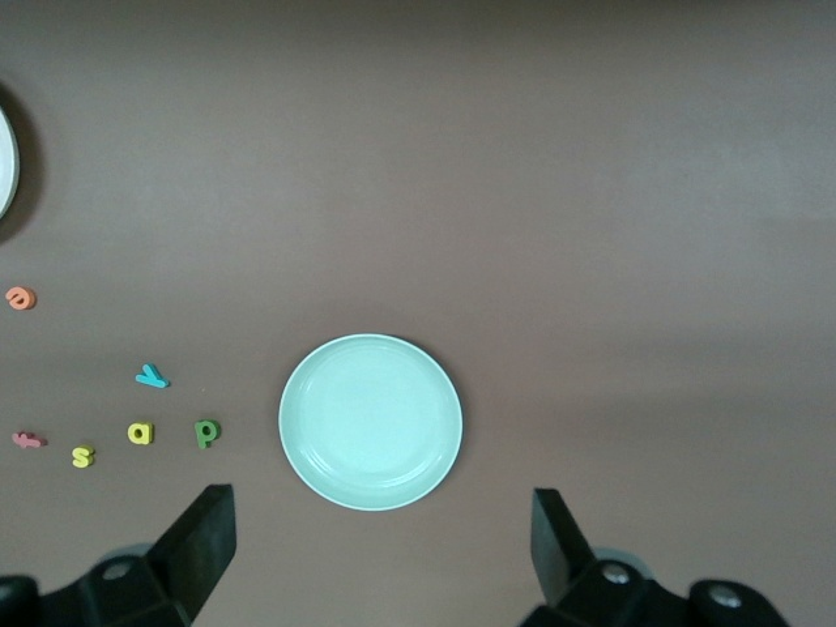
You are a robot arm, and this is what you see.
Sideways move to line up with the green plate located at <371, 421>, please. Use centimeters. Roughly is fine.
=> left 4
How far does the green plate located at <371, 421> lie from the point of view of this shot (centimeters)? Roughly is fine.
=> 56
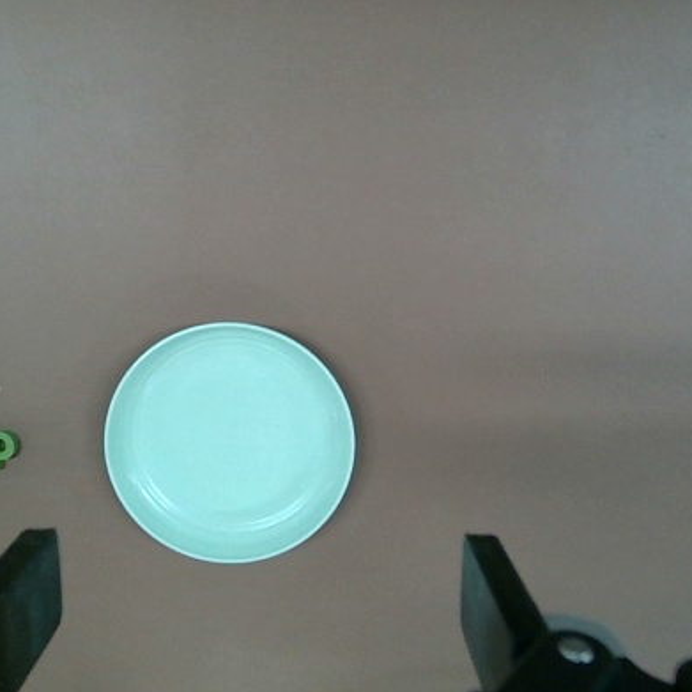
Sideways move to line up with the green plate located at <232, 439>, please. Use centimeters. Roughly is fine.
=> left 5
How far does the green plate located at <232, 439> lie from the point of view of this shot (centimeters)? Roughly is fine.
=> 56
